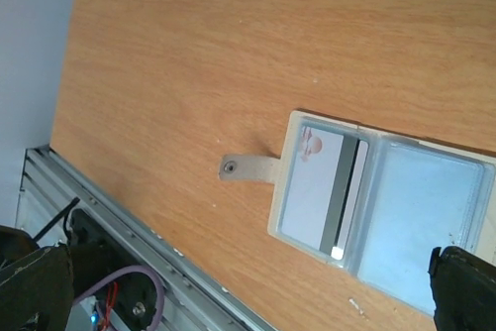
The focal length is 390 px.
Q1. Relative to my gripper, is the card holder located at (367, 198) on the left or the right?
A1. Right

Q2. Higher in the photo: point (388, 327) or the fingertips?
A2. The fingertips

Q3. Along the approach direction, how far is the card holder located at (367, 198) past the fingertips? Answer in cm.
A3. 14.2 cm

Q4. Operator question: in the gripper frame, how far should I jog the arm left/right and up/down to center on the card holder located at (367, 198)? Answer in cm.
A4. 7.8 cm to the right, 8.2 cm down

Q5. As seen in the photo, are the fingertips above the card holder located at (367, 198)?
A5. No

